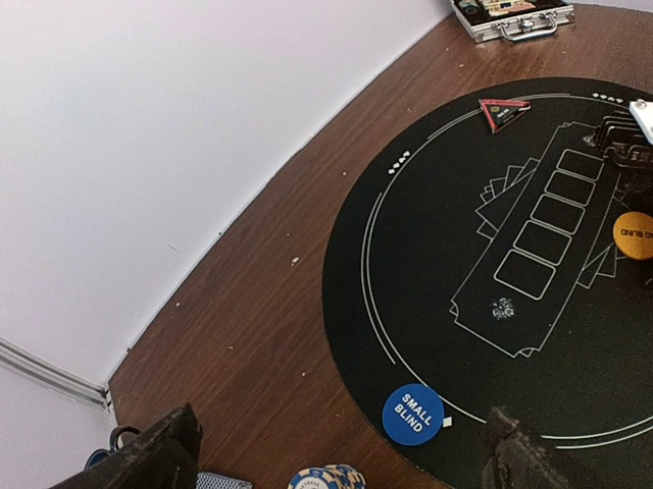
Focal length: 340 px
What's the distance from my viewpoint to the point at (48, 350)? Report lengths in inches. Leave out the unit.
16.2
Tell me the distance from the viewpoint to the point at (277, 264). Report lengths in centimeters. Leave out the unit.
41.5
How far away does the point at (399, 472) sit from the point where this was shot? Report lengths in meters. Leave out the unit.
0.219
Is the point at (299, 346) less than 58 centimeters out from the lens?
yes
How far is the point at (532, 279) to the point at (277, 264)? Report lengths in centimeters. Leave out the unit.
28.5
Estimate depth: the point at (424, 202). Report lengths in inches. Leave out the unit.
13.9
